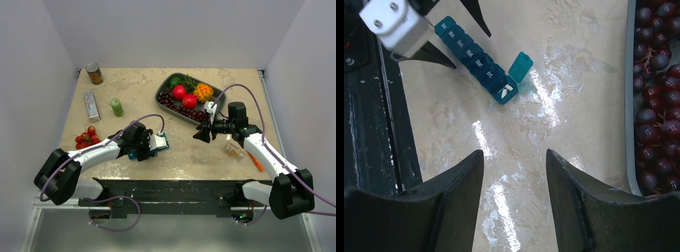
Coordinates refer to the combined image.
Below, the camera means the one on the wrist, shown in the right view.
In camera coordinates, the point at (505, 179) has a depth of 29.2 centimetres.
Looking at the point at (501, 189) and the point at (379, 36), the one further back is the point at (501, 189).
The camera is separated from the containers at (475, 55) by 33.2 centimetres.
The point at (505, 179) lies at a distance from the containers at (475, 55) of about 20.1 centimetres.
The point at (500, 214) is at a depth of 28.0 centimetres.
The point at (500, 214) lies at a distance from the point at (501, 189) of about 3.2 centimetres.
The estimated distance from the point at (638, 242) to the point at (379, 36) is 21.6 centimetres.
